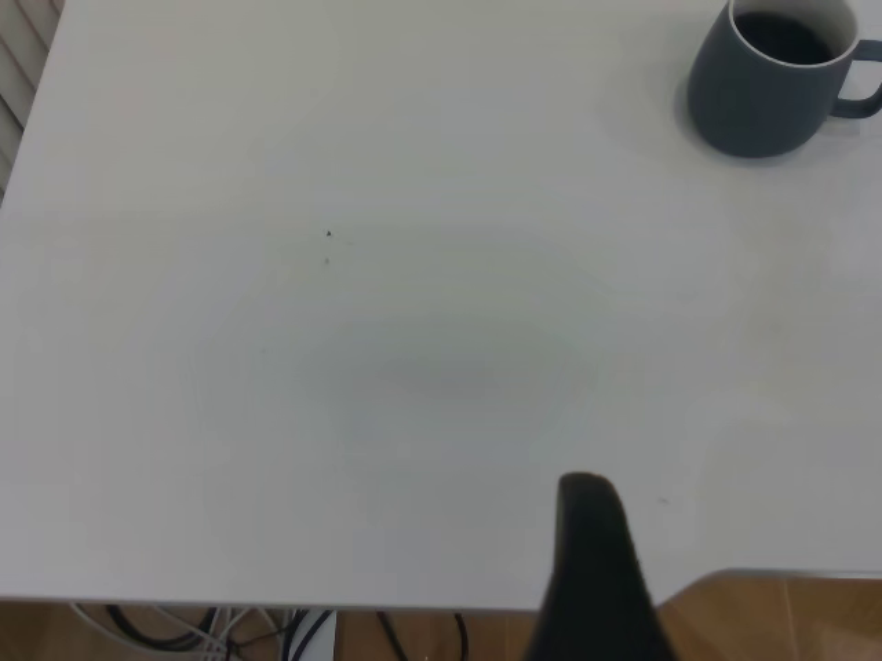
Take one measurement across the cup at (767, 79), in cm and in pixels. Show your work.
Real size: about 9.6 cm
Endpoints: (688, 79), (845, 79)
Size in pixels = 845 - 688 = 157 px
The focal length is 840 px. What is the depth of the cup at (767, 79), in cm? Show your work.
Depth = focal length * real size / size in pixels = 840 * 9.6 / 157 = 51.4 cm
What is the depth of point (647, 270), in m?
0.519
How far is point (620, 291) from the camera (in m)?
0.513
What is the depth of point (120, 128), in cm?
57.0
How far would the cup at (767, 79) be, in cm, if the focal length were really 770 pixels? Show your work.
Depth = focal length * real size / size in pixels = 770 * 9.6 / 157 = 47.1 cm
